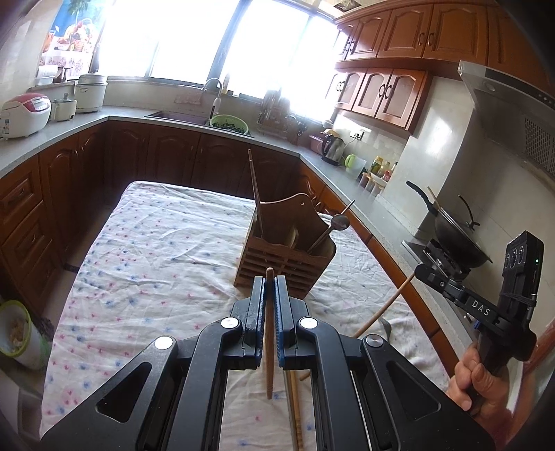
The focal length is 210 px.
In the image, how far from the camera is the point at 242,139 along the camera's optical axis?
53.17 inches

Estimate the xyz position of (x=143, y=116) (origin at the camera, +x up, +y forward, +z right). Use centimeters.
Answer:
(79.1, 118.3, -87.5)

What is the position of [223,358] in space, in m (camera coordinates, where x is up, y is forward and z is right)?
(-0.045, 0.063, -0.015)

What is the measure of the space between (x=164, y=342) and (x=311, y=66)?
2411 millimetres

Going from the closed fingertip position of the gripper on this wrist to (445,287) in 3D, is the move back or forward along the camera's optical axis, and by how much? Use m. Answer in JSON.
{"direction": "forward", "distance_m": 0.027}

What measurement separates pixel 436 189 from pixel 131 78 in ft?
8.165

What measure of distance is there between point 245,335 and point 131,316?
0.925ft

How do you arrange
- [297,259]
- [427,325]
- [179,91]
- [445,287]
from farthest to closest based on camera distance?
[179,91]
[427,325]
[297,259]
[445,287]

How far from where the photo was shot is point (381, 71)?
1033 mm

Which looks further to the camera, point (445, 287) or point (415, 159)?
point (415, 159)

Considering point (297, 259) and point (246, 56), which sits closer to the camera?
point (297, 259)

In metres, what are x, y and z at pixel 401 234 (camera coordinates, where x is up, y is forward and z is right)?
(-0.029, 0.818, 0.597)

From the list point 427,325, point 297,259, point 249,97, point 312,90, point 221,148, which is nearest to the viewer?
point 297,259

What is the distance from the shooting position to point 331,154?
62.36 inches

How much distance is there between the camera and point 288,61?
1644mm

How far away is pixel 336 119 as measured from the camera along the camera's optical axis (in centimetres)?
205.2

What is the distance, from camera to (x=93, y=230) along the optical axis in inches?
45.24

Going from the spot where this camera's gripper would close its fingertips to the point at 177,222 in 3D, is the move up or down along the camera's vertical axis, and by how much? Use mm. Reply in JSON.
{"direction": "up", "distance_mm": 46}

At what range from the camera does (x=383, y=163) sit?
133.8 cm

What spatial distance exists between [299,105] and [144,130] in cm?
151.4

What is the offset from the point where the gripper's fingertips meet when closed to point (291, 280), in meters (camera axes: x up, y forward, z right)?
(-0.062, 0.250, 0.045)

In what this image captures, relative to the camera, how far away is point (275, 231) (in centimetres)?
38.6

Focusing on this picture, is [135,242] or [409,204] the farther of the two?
[409,204]

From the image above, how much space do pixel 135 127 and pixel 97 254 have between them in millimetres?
1214

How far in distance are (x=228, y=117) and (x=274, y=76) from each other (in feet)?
2.338

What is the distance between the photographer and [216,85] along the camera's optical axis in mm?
1536

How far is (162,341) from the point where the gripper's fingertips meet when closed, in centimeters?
7.8
